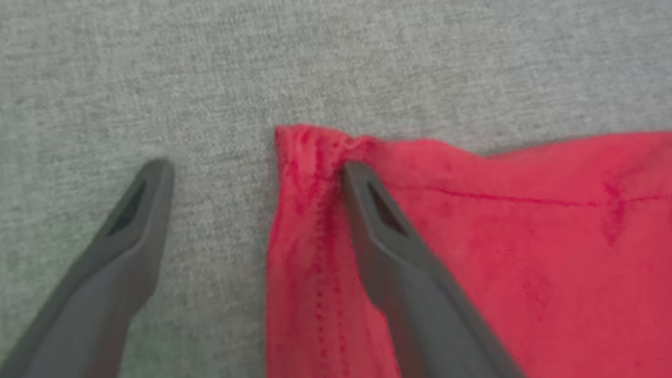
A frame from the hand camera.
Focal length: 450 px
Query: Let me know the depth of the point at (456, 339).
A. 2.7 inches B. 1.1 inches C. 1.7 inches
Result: A. 2.7 inches
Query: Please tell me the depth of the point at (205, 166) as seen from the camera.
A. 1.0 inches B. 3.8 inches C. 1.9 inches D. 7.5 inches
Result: B. 3.8 inches
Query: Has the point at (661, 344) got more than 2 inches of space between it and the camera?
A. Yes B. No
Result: A. Yes
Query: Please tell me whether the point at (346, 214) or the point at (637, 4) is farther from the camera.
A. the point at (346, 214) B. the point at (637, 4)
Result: B. the point at (637, 4)
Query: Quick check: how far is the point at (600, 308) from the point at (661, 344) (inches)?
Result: 0.7 inches
